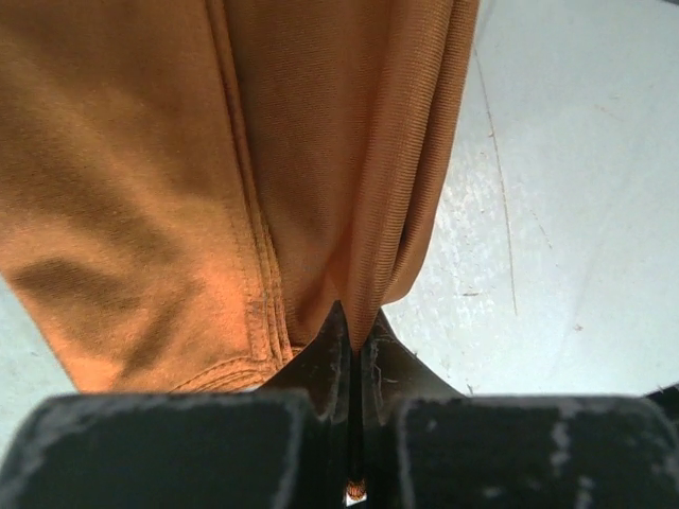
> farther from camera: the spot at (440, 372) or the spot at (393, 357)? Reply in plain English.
Probably the spot at (440, 372).
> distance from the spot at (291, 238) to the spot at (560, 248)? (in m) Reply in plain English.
Approximately 0.111 meters.
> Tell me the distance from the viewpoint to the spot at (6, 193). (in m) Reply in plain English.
It's roughly 0.138 meters from the lens.
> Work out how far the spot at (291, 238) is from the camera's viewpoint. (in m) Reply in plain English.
The camera is 0.161 meters from the spot at (291, 238).
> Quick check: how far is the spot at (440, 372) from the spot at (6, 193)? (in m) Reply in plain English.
Somewhere around 0.178 meters.
